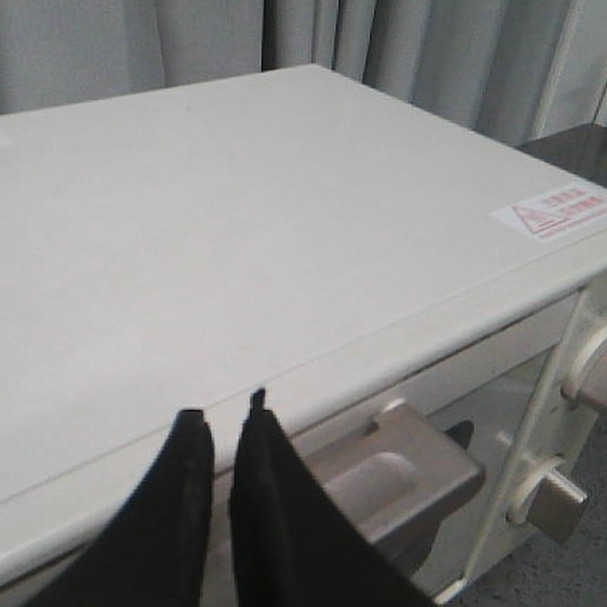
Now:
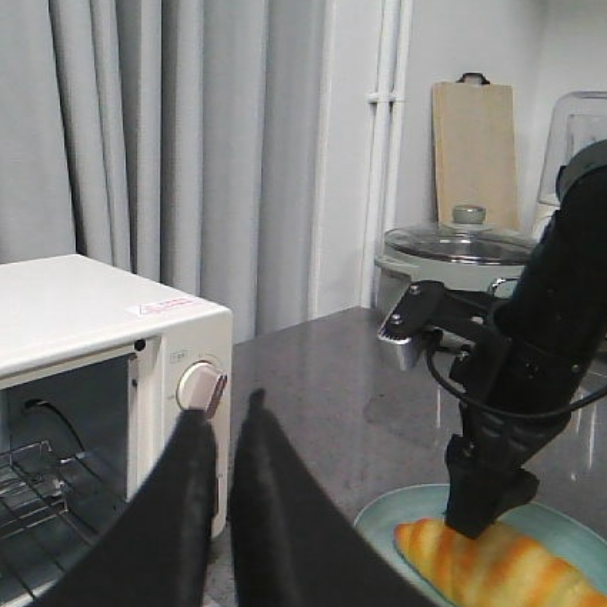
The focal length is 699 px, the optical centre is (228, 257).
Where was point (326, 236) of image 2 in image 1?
[581, 23]
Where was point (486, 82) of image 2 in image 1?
out of view
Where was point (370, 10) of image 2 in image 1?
out of view
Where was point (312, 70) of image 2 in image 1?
out of view
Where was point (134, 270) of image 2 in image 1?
[331, 67]
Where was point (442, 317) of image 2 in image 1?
moved
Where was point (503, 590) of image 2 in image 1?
out of view
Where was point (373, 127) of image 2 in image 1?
out of view
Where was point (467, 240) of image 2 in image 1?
out of view
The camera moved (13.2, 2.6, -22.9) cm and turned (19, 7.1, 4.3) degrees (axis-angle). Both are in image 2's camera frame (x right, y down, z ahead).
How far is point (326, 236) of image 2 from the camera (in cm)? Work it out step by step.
Match in image 1: (581, 23)
Lens distortion: small
Without the rotation = (581, 23) rotated by (-19, -7.1, -4.3) degrees = (454, 249)
Shift in x = 454 − 326 = 128 px
Pixels from centre = 454 − 228 = 226 px
Depth = (focal length × move right − pixels from centre × move ahead) ÷ shift = (699 × 13.2 − 226 × (-22.9)) ÷ 128 = (9226.8 − (-5175.4)) ÷ 128 = 14402.2 ÷ 128 = 112.5 cm
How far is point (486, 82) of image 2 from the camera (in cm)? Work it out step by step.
Match in image 1: out of view, so can't triangulate
Estimated depth ≈ 134.9 cm
